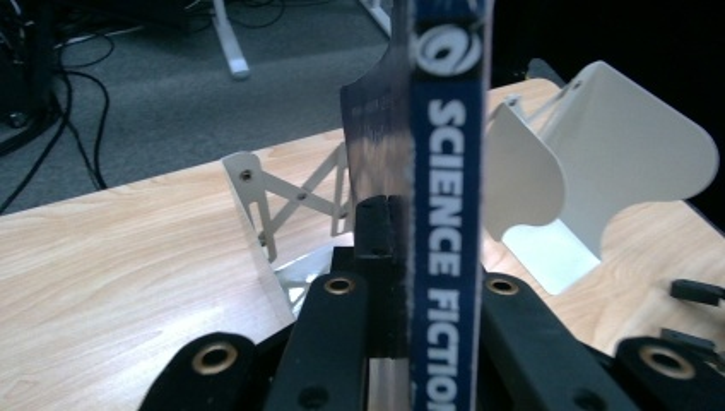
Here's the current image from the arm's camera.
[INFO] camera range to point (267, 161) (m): 0.44
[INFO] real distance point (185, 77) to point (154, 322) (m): 1.37
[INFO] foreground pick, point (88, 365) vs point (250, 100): point (88, 365)
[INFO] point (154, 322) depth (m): 0.33
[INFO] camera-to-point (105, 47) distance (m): 1.50
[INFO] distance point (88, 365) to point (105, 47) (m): 1.65
